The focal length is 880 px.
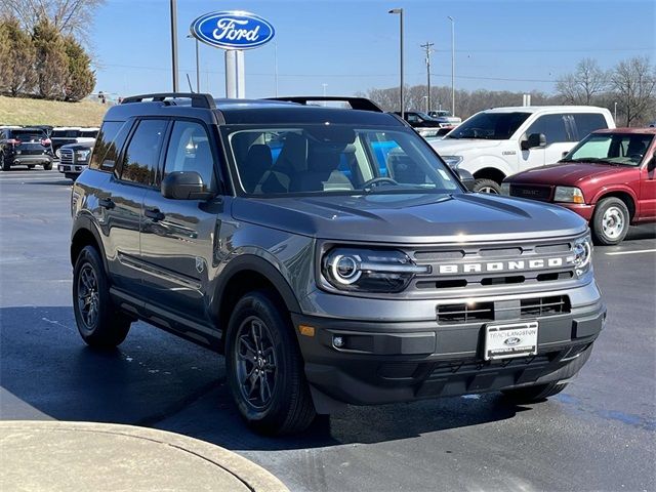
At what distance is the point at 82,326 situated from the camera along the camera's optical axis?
288 inches

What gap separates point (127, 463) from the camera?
424 centimetres

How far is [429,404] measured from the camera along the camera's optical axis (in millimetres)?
5598

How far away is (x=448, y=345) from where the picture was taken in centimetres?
433

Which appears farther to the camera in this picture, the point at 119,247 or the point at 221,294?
the point at 119,247

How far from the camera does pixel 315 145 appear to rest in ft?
18.9

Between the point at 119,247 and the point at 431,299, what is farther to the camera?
the point at 119,247

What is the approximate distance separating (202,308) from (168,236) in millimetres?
635

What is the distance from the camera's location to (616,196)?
1307 centimetres

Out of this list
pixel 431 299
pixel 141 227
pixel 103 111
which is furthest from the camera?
pixel 103 111

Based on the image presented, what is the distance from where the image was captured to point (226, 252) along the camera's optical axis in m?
5.16

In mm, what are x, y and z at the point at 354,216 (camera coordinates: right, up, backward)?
(138, 155, -4652)

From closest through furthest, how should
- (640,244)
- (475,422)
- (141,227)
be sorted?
(475,422) → (141,227) → (640,244)

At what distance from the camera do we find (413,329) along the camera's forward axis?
4.29 m

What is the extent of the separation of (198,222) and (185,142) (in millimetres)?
810

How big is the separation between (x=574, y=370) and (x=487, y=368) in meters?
0.83

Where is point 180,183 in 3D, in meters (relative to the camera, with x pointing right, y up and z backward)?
(-0.89, 0.37, -5.29)

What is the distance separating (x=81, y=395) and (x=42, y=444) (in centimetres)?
133

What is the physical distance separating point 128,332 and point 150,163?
194 cm

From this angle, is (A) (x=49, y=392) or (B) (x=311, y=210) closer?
(B) (x=311, y=210)

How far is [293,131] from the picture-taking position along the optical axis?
19.0 ft

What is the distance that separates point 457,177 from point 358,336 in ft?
7.16

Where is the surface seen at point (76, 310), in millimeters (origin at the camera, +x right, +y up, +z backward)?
(-2124, -541, -7418)
